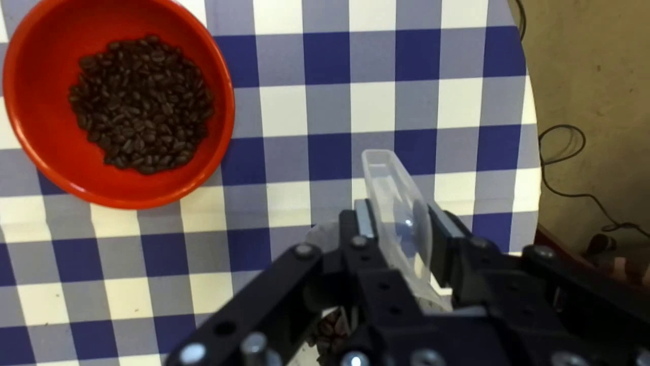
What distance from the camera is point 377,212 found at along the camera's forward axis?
0.153 m

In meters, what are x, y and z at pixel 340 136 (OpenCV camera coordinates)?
(0.015, -0.044, 0.353)

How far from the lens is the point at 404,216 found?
0.158 m

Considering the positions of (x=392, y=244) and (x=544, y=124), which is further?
(x=544, y=124)

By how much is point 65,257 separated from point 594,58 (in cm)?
140.0

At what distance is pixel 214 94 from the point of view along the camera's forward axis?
31.8cm

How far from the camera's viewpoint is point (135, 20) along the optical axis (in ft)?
0.986

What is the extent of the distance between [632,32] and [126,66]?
141.1 centimetres

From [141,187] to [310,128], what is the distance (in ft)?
0.510

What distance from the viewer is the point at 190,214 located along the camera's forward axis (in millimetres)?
360

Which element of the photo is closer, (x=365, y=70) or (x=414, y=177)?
(x=365, y=70)

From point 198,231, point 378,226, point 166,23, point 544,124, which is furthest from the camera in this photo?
point 544,124

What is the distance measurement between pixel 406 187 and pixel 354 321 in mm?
76

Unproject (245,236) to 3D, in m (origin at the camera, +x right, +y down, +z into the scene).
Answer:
(-0.079, 0.053, 0.369)

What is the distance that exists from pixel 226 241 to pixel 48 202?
0.167 meters

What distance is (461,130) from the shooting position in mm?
359

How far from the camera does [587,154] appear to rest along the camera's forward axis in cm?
120.7

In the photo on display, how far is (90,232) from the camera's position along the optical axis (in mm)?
358

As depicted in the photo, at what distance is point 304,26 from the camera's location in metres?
0.329

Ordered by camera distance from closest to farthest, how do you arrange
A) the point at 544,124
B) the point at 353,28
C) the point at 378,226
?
the point at 378,226, the point at 353,28, the point at 544,124

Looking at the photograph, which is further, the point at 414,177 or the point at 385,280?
the point at 414,177

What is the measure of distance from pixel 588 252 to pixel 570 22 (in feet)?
2.453

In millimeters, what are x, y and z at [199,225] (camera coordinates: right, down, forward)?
(-122, 41, 364)
